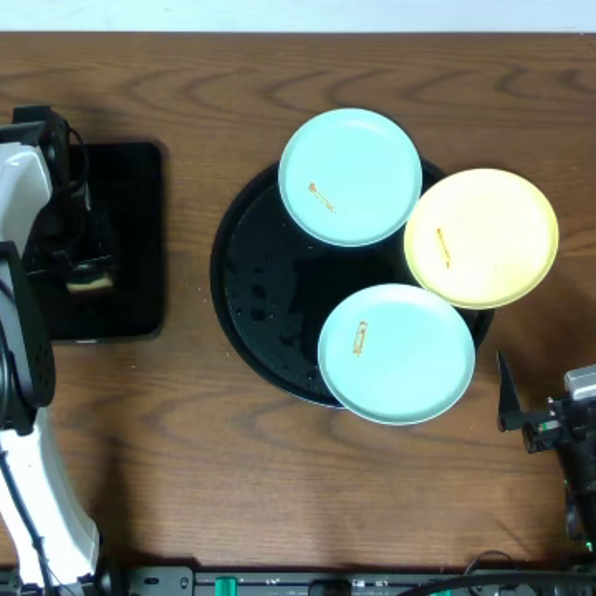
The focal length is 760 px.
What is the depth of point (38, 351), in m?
0.56
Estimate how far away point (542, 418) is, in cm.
69.5
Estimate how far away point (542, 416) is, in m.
0.69
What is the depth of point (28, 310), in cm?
54.8
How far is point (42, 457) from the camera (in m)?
0.61
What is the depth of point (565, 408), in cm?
69.4
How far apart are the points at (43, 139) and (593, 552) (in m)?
0.62
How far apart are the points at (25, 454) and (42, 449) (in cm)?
3.1
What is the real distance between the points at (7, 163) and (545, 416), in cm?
53.1
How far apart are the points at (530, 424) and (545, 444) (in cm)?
4.2
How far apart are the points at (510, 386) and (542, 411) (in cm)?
3.9
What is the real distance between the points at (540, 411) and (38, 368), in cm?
44.4
